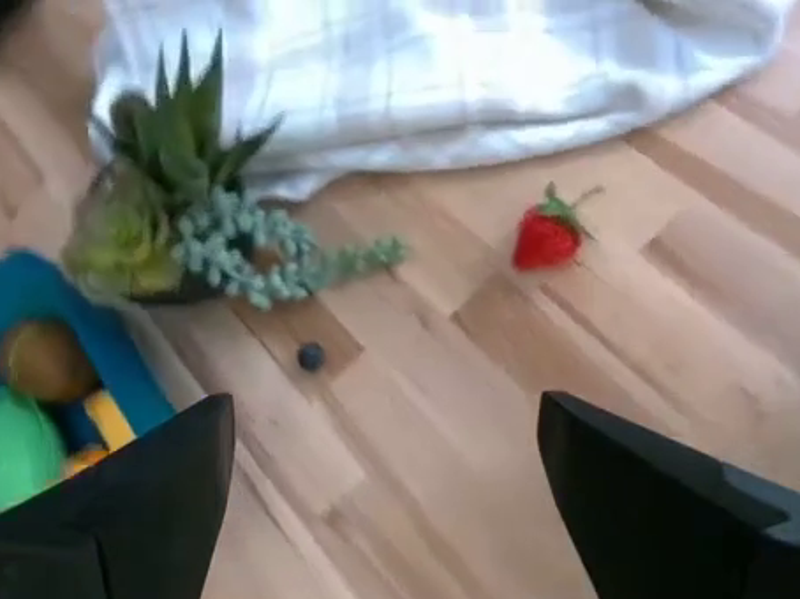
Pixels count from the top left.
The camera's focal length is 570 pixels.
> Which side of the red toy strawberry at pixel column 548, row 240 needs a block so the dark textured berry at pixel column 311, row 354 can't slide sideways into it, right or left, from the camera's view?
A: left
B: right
A
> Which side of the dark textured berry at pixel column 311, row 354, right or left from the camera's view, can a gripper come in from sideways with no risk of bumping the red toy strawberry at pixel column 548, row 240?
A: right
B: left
B
